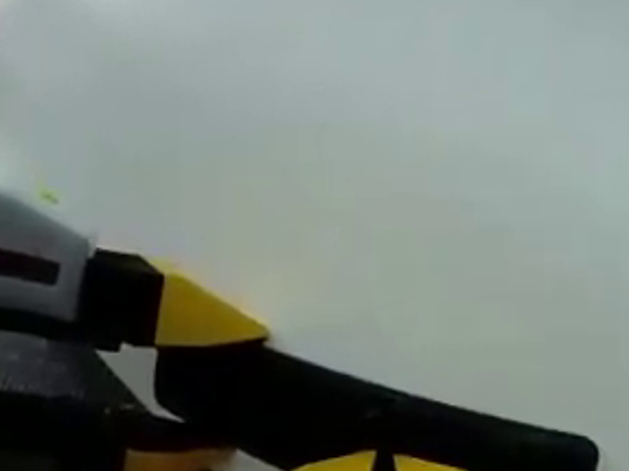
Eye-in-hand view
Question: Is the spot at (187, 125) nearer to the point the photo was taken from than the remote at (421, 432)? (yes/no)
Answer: No.

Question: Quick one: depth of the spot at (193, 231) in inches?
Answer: 7.2

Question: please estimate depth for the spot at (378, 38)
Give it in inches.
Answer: 6.4

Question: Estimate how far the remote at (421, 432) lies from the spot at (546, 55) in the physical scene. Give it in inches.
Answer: 5.0

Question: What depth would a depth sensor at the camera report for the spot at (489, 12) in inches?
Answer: 5.7

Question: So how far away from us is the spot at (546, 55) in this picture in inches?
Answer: 5.2

